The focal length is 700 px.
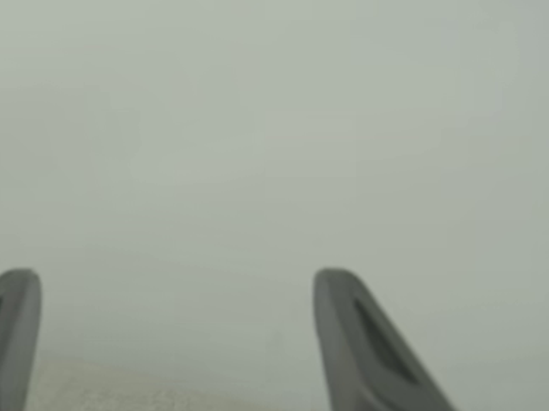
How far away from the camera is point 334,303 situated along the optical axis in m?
0.098

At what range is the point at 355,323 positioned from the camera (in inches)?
3.72

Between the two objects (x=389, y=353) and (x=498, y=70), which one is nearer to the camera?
(x=389, y=353)

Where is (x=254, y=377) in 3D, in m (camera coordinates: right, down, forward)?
(-0.017, 0.140, 0.561)

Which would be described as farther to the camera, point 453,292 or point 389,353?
point 453,292

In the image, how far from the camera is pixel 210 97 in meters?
0.509

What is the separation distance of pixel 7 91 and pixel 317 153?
9.82 inches

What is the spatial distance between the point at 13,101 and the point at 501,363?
422 millimetres

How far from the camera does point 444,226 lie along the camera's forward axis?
504mm

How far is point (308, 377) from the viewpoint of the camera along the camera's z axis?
55.3 centimetres

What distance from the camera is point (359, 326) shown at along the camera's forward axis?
9.4 cm

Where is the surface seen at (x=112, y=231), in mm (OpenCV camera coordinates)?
(-131, 20, 550)

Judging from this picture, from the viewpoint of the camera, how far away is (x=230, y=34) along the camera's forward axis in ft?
1.624

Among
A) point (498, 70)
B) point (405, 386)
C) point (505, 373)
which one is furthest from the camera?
point (505, 373)

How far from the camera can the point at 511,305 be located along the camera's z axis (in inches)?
20.13

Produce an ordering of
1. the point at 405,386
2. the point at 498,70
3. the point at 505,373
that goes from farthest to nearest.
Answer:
the point at 505,373 → the point at 498,70 → the point at 405,386

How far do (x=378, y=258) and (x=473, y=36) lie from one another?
0.533 ft

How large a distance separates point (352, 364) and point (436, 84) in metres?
0.417

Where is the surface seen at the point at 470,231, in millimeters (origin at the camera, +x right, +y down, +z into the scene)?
(133, 19, 503)

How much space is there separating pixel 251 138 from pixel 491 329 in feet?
0.724

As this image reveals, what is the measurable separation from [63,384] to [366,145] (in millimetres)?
264

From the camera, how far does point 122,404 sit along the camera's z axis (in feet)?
1.152
